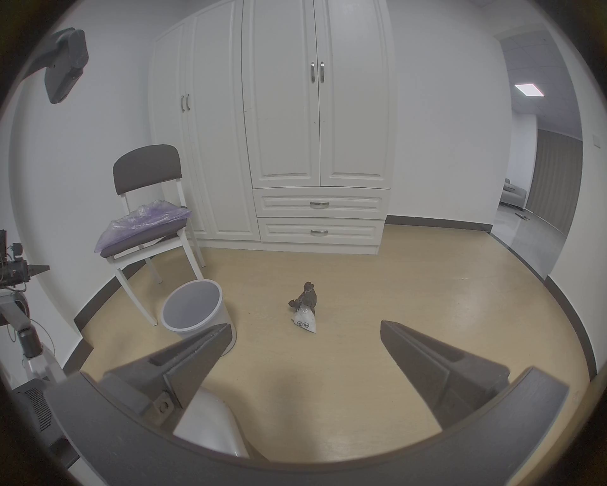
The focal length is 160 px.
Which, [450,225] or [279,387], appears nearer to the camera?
[279,387]

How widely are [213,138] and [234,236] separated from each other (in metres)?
0.657

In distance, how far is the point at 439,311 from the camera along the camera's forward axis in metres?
0.621

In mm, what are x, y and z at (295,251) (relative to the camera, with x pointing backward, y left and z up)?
(-1132, 57, -57)

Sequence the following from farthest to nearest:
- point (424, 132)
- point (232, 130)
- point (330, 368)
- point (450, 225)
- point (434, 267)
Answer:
point (450, 225), point (424, 132), point (434, 267), point (232, 130), point (330, 368)

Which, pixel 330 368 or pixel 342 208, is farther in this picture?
pixel 342 208

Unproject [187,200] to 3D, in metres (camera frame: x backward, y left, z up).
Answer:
(-1.014, 0.844, 0.313)

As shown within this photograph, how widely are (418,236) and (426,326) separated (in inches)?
37.03

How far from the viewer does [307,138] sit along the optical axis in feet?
2.477

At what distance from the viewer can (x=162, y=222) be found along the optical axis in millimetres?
497

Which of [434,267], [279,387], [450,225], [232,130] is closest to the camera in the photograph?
[279,387]

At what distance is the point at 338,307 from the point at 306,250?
1.601ft

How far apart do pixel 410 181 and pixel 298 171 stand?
3.543ft

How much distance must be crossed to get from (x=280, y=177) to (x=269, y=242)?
0.449m

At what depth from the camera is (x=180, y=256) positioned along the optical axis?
3.694 ft

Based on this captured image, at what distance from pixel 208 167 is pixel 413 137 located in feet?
5.184

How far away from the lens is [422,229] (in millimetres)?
1371

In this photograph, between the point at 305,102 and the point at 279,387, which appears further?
the point at 305,102

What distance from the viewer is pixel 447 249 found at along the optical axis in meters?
1.069

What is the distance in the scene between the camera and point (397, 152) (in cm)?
116.4

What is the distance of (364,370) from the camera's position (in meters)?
0.463

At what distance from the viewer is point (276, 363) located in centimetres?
50.2

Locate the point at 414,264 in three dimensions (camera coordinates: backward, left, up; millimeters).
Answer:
(-944, -727, -138)
